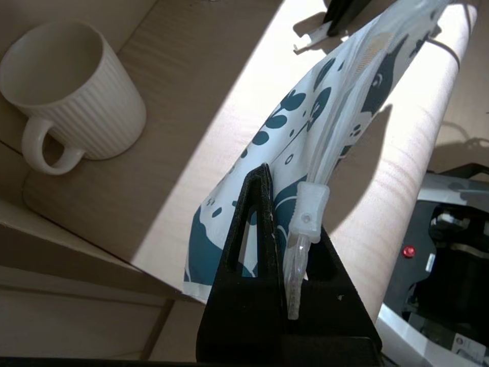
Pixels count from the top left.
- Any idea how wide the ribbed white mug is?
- Something like 8.9 cm.
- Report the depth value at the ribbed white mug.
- The camera is 30.5 cm from the ribbed white mug.
